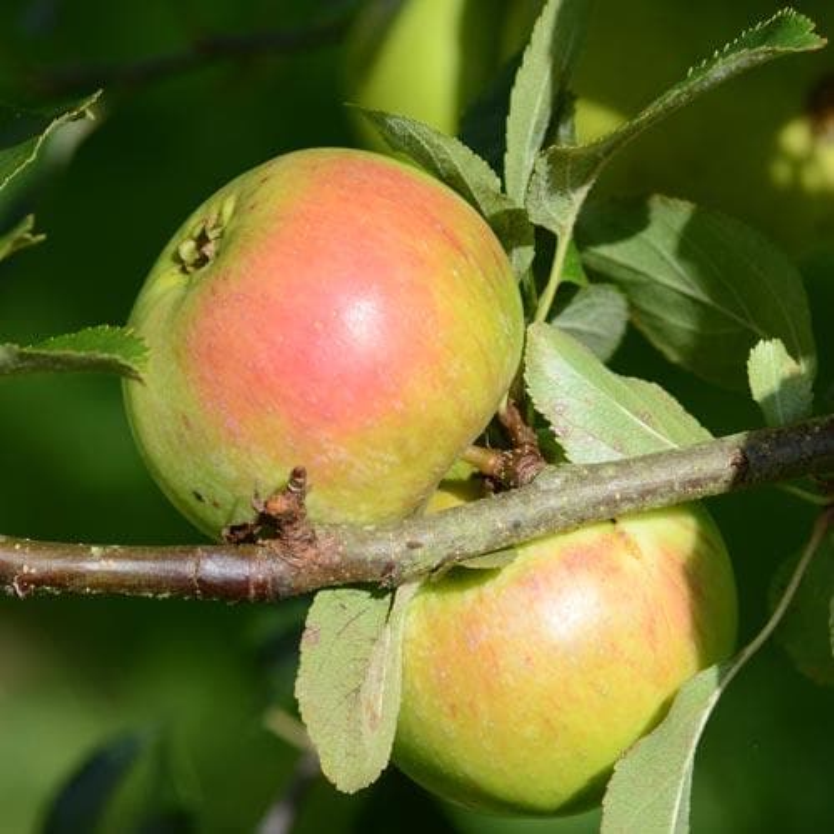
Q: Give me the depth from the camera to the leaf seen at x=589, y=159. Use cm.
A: The leaf seen at x=589, y=159 lies at roughly 46.2 centimeters from the camera.
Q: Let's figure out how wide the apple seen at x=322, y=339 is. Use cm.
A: The apple seen at x=322, y=339 is approximately 7.1 centimeters in width.
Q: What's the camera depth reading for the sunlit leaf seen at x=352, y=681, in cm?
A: Along the camera's viewing axis, the sunlit leaf seen at x=352, y=681 is 44.7 centimeters out.
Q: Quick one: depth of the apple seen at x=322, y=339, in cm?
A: The camera sees the apple seen at x=322, y=339 at a depth of 43.2 centimeters.
